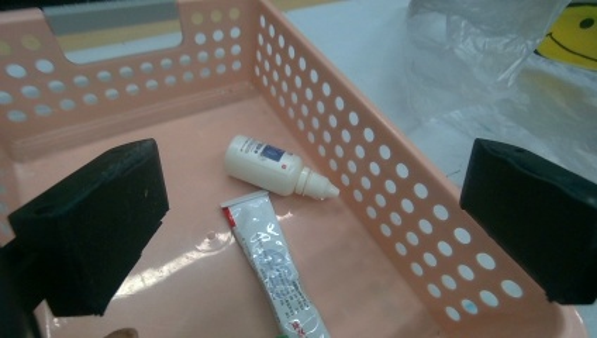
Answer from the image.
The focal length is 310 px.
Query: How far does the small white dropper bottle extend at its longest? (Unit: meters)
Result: 0.083
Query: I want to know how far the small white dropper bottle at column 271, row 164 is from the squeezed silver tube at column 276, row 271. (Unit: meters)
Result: 0.069
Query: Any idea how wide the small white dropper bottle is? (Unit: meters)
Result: 0.030
